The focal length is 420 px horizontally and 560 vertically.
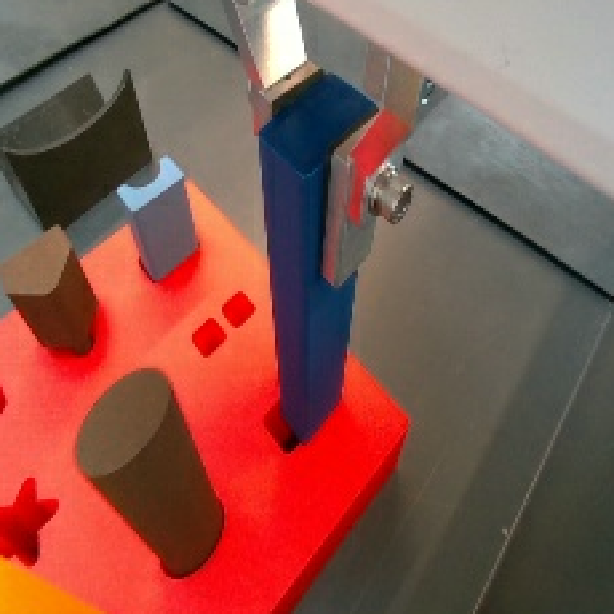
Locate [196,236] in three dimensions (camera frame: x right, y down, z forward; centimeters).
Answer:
(-8.1, -3.9, 30.2)

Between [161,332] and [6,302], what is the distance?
0.182 meters

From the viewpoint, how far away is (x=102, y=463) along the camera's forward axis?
127mm

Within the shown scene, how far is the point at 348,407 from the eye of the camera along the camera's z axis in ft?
0.814

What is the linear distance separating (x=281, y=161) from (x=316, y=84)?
26 millimetres

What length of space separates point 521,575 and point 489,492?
0.159ft

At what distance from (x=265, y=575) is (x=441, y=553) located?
11.6 cm

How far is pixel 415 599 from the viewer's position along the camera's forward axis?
0.245 metres

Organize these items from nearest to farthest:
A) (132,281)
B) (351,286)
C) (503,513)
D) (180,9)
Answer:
(351,286), (503,513), (132,281), (180,9)

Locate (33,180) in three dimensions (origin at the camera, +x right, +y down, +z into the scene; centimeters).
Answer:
(-23.8, -8.3, 35.1)

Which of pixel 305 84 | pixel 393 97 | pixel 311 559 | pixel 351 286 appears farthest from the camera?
pixel 311 559

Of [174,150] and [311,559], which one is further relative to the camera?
[174,150]

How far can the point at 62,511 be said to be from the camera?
21.9cm

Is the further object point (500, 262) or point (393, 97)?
point (500, 262)

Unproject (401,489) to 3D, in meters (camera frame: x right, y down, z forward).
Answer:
(0.062, 0.090, 0.275)

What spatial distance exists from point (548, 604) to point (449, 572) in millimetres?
61

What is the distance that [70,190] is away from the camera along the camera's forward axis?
0.382 m

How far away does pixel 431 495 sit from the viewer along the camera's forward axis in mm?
273

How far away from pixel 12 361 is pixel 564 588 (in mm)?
328

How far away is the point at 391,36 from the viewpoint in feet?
0.251

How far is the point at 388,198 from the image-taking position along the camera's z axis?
4.65 inches

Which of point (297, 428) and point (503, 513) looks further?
point (503, 513)

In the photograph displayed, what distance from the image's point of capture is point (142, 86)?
0.504 meters
